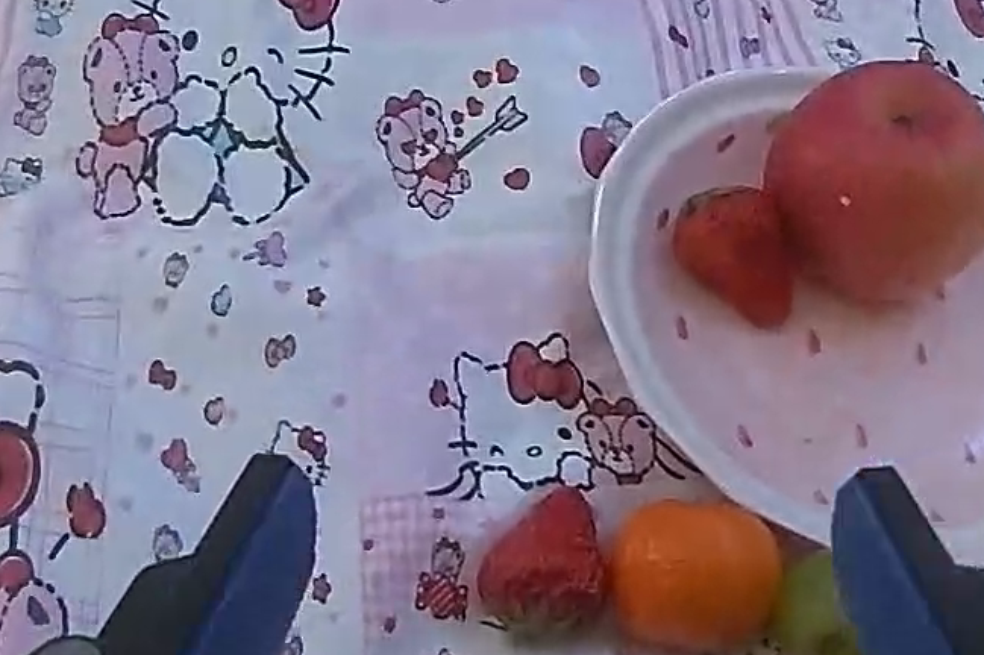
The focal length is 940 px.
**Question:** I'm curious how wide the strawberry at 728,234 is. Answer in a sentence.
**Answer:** For the strawberry at 728,234, the width is 0.032 meters.

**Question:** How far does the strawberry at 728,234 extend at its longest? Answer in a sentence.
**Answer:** Based on the photo, the length of the strawberry at 728,234 is estimated at 0.047 meters.

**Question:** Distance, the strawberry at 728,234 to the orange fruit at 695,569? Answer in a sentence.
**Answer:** distance from the strawberry at 728,234 to the orange fruit at 695,569 is roughly 0.116 meters

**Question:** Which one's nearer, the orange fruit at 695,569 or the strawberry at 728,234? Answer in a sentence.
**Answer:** From the camera's viewpoint, the closer of the orange fruit at 695,569 and the strawberry at 728,234 is the orange fruit.

